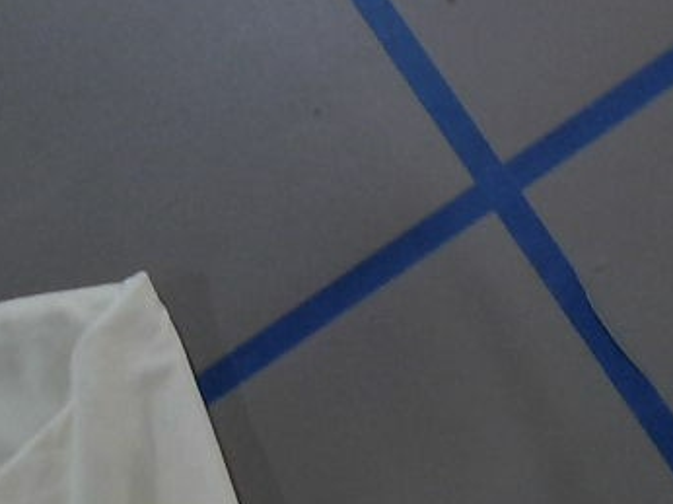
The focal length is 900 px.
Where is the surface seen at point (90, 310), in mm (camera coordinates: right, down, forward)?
(-74, 18, 270)

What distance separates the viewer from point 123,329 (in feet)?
0.88

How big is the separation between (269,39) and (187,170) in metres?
0.05

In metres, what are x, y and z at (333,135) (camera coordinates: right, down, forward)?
(-0.001, -0.036, 0.284)

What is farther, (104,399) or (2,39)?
(2,39)

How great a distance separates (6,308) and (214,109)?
8.9 cm

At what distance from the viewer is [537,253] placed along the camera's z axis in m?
0.28

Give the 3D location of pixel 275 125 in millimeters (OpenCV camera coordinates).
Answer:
(-19, -39, 286)

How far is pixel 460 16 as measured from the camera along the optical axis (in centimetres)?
28.6

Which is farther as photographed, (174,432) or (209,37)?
(209,37)

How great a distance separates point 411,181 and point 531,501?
0.10 m

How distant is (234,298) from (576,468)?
11.7 cm

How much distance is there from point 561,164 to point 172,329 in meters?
0.13

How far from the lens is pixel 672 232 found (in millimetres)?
274

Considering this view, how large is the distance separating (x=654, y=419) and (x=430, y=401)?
67 millimetres

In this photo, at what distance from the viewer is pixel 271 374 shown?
0.28 metres

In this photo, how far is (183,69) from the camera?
0.950 feet

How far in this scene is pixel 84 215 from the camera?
28.5cm

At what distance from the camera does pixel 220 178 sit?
0.28m

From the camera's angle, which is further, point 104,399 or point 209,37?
point 209,37

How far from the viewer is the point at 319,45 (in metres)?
0.29
